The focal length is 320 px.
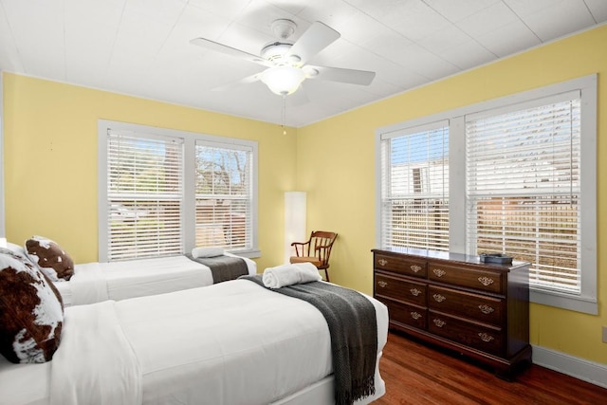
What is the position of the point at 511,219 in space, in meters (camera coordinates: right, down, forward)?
(1.91, 0.16, 2.96)

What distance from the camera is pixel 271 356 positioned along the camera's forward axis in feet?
5.16

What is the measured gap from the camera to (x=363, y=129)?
4.35 meters

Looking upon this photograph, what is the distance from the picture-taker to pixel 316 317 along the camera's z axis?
184 cm

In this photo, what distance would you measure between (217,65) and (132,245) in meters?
2.44

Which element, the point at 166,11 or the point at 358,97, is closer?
the point at 166,11

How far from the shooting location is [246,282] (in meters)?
2.55

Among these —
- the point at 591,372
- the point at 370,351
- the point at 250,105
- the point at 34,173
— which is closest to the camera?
the point at 370,351

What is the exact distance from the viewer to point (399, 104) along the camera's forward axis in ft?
12.7

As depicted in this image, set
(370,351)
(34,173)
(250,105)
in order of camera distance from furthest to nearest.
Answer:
(250,105) → (34,173) → (370,351)

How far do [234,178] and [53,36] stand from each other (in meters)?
2.68

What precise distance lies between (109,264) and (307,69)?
9.76ft

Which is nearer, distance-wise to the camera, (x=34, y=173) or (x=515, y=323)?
(x=515, y=323)

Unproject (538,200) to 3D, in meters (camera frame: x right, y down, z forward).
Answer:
(2.03, -0.02, 2.79)

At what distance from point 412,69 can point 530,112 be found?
3.67ft

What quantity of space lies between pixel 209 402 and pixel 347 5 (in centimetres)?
241

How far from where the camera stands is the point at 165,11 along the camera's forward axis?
2234 millimetres

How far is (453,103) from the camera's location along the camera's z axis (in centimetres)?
336

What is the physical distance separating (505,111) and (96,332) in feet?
11.5

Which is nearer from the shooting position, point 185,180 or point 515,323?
point 515,323

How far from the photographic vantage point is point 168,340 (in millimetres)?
1488

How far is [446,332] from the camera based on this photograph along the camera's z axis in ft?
9.39

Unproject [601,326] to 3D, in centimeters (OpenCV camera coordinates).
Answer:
(227, 94, 245)
